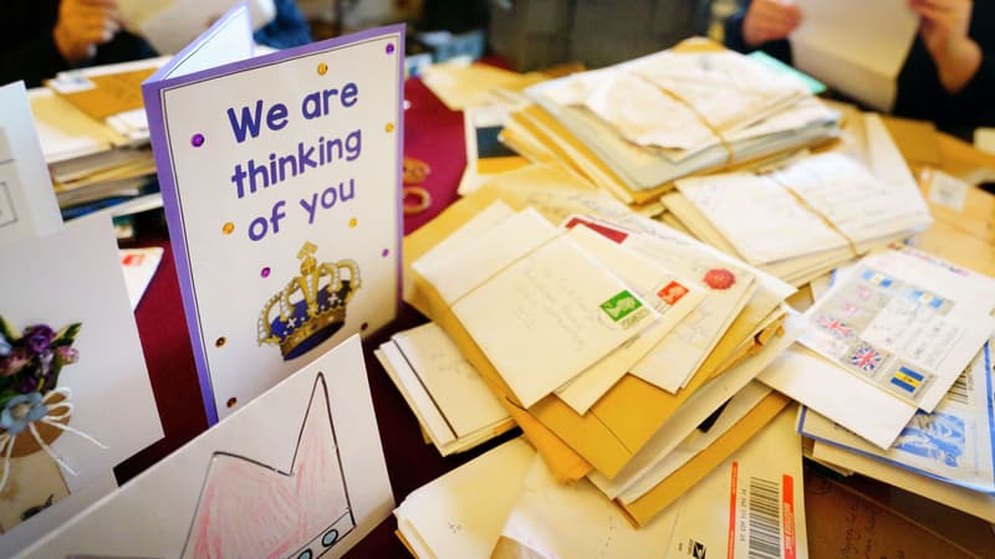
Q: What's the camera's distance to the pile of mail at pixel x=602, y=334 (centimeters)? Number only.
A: 46.1
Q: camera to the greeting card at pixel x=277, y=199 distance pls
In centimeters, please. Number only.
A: 41.7
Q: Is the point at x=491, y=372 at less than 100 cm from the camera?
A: yes
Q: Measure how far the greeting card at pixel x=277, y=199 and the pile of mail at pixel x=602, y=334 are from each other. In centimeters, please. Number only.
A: 19.3
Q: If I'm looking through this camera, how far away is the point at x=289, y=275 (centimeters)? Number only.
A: 44.3
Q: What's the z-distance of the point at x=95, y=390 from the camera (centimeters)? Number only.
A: 37.5
